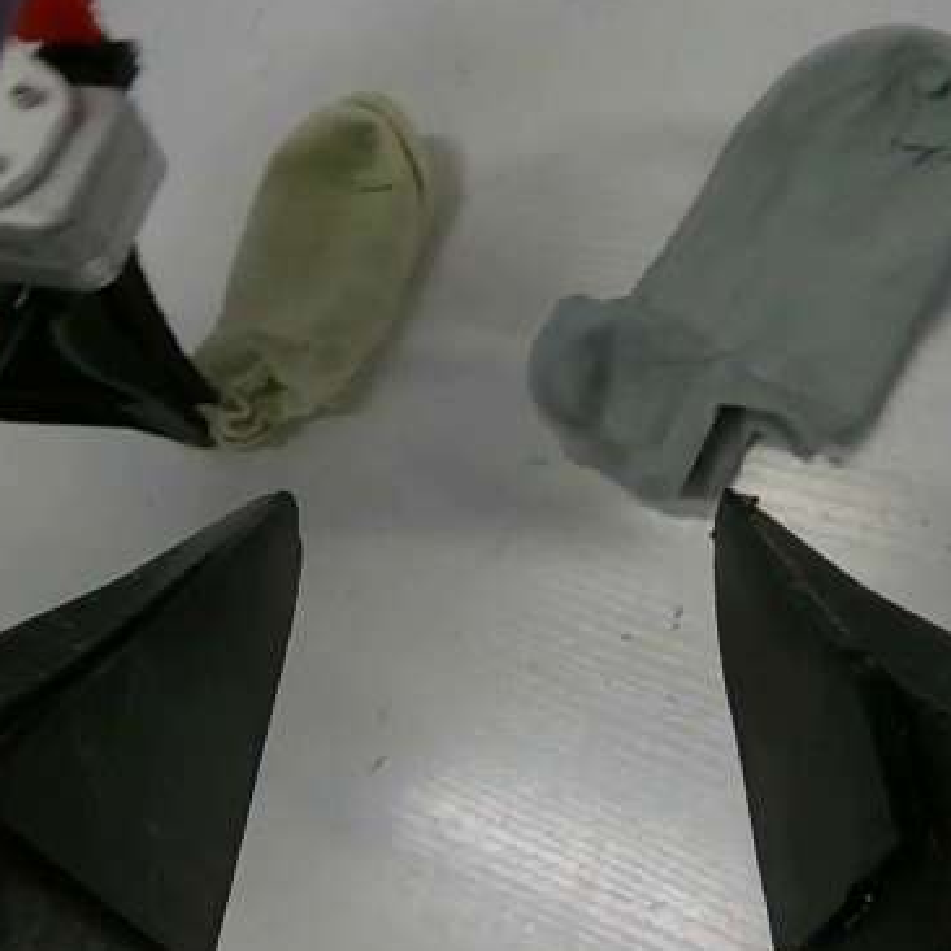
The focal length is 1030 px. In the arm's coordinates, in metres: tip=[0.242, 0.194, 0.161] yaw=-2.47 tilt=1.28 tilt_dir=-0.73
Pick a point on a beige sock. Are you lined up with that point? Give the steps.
Beige sock: at (336, 235)
Going straight down, the gripper lands at: (791, 643)
Gap right in the image ≈ -0.152 m
Gap up in the image ≈ 0.153 m
Image right, in the arm's axes = (cos(yaw), sin(yaw)) = (cos(-2.47), sin(-2.47)) = (-0.783, -0.622)
Image up, in the arm's axes = (-sin(yaw), cos(yaw)) = (0.622, -0.783)
Move = gap right · image right + gap up · image up = -0.152 · (-0.783, -0.622) + 0.153 · (0.622, -0.783) = (0.214, -0.025) m
New position = tip + move = (0.242, 0.194) + (0.214, -0.025) = (0.456, 0.169) m
Distance to move = √(0.214² + (-0.025)²) = 0.215 m
Lined up (within 0.02 m)? 0.215 ≥ 0.02, so no
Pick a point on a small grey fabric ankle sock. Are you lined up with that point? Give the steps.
Small grey fabric ankle sock: at (773, 318)
Going straight down, the gripper lands at: (791, 643)
Gap right in the image ≈ 0.004 m
Gap up in the image ≈ 0.090 m
Image right, in the arm's axes = (cos(yaw), sin(yaw)) = (cos(-2.47), sin(-2.47)) = (-0.783, -0.622)
Image up, in the arm's axes = (-sin(yaw), cos(yaw)) = (0.622, -0.783)
Move = gap right · image right + gap up · image up = 0.004 · (-0.783, -0.622) + 0.090 · (0.622, -0.783) = (0.053, -0.073) m
New position = tip + move = (0.242, 0.194) + (0.053, -0.073) = (0.295, 0.121) m
Distance to move = √(0.053² + (-0.073)²) = 0.090 m
Lined up (within 0.02 m)? 0.090 ≥ 0.02, so no
